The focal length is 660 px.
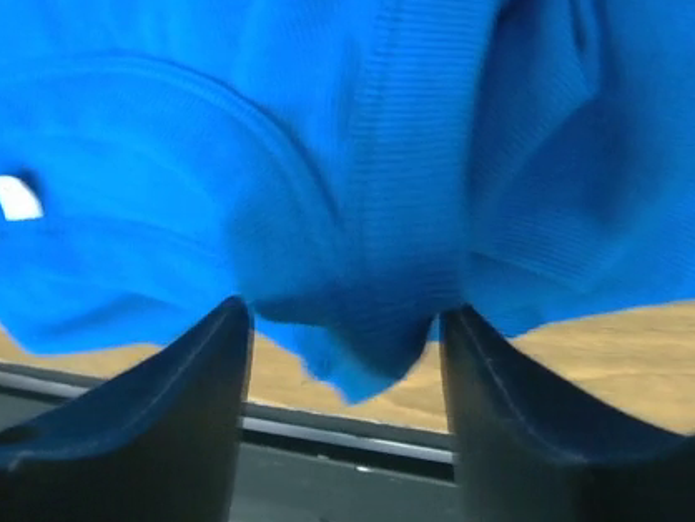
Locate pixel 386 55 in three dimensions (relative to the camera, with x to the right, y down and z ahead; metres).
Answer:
(0.008, -0.041, 0.128)

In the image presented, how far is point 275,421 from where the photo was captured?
0.315 meters

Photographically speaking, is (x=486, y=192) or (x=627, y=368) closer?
(x=486, y=192)

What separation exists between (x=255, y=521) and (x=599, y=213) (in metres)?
0.280

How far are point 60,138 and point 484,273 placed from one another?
12.8 centimetres

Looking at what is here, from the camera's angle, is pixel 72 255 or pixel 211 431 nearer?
pixel 211 431

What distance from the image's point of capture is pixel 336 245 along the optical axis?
14.4 centimetres

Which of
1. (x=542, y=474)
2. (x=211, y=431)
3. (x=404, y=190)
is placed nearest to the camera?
(x=542, y=474)

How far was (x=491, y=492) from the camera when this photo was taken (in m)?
0.087

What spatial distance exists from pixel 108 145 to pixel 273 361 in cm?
13.4

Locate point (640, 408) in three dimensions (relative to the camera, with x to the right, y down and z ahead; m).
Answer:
(0.100, 0.050, 0.221)

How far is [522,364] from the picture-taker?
101 mm

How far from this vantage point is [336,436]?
303 mm

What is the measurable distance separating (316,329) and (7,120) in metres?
0.118

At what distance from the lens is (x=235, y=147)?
0.502ft

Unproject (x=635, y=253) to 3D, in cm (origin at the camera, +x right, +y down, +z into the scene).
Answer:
(7.8, -0.2, 17.3)

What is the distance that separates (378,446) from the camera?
0.969 feet

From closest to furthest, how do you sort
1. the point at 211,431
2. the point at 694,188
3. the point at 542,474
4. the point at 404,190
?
the point at 542,474
the point at 211,431
the point at 404,190
the point at 694,188

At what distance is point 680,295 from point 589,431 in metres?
0.128

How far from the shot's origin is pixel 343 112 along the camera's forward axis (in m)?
0.138

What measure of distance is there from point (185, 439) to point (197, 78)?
0.092m

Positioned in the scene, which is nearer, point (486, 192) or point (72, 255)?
point (486, 192)

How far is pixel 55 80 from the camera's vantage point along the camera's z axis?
0.598 ft
